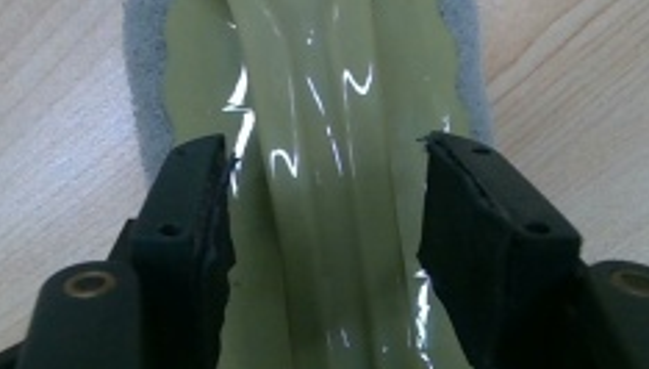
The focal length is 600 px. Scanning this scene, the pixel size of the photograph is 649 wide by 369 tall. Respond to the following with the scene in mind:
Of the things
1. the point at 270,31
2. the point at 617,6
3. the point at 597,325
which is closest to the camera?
the point at 597,325

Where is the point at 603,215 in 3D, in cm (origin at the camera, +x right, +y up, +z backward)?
(7.0, -0.7, -16.0)

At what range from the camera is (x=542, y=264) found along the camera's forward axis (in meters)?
0.077

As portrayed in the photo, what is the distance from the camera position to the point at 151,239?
73 mm

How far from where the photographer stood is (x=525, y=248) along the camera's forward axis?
0.076 m

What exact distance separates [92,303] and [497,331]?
1.97 inches

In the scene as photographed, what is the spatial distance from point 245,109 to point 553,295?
5.6 centimetres

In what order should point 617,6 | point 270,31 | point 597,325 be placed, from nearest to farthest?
point 597,325 → point 270,31 → point 617,6

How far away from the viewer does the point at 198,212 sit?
0.079 m

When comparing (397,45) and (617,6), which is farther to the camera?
(617,6)

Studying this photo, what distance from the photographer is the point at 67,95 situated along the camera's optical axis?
0.495 ft

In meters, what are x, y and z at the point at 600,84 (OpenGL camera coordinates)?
(0.069, 0.025, -0.156)

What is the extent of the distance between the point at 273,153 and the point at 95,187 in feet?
0.262

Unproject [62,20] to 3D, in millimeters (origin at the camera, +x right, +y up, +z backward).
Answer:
(-68, 43, -149)

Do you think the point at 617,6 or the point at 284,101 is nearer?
the point at 284,101

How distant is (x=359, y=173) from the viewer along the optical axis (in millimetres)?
95

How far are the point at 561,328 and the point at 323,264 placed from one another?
35mm

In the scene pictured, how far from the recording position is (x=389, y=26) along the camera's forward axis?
3.97 inches

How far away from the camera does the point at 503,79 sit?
0.155 meters

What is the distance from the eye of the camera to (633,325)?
0.068 m

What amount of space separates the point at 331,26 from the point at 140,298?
50 millimetres

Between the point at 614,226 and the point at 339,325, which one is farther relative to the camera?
the point at 614,226
